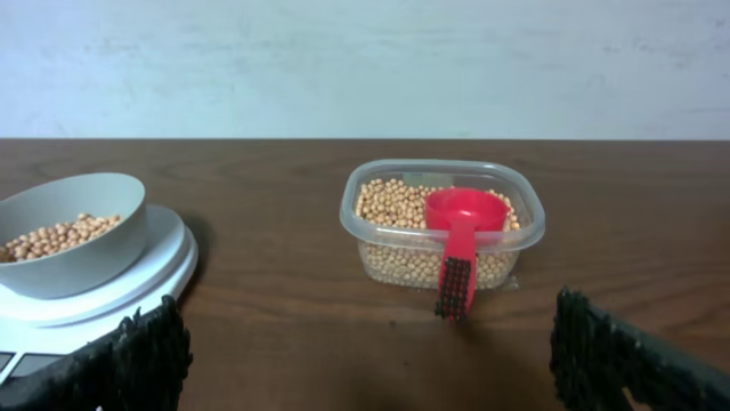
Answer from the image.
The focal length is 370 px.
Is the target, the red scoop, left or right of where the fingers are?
right
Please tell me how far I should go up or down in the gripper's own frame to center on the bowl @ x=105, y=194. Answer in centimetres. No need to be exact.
down by 6
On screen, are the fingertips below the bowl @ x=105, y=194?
yes
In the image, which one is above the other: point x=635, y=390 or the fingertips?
the fingertips
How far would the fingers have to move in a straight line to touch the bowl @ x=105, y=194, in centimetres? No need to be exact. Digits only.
34
